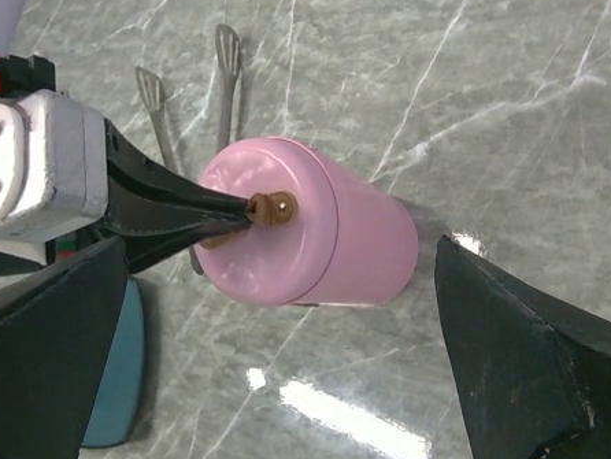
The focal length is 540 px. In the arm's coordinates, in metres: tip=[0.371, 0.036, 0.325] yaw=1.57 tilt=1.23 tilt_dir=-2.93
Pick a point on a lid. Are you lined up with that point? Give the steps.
Lid: at (269, 266)
Spot straight below the gripper: (505, 314)
Offset right in the image ≈ -0.101 m
Offset up in the image ≈ 0.023 m
Image right, in the arm's axes = (cos(yaw), sin(yaw)) = (cos(1.57), sin(1.57)) = (0.001, 1.000)
Image up, in the arm's axes = (-sin(yaw), cos(yaw)) = (-1.000, 0.001)
Move = offset right · image right + offset up · image up = -0.101 · (0.001, 1.000) + 0.023 · (-1.000, 0.001) = (-0.023, -0.101) m
New position = tip + move = (0.371, 0.036) + (-0.023, -0.101) = (0.348, -0.065) m
Distance to move = √((-0.023)² + (-0.101)²) = 0.104 m
Lined up (within 0.02 m)? 0.104 ≥ 0.02, so no
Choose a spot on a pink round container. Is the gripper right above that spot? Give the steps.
Pink round container: at (345, 252)
Spot straight below the gripper: (505, 314)
Offset right in the image ≈ -0.066 m
Offset up in the image ≈ 0.033 m
Image right, in the arm's axes = (cos(yaw), sin(yaw)) = (cos(1.57), sin(1.57)) = (0.001, 1.000)
Image up, in the arm's axes = (-sin(yaw), cos(yaw)) = (-1.000, 0.001)
Move = offset right · image right + offset up · image up = -0.066 · (0.001, 1.000) + 0.033 · (-1.000, 0.001) = (-0.033, -0.066) m
New position = tip + move = (0.371, 0.036) + (-0.033, -0.066) = (0.338, -0.030) m
Distance to move = √((-0.033)² + (-0.066)²) = 0.074 m
Lined up (within 0.02 m)? 0.074 ≥ 0.02, so no
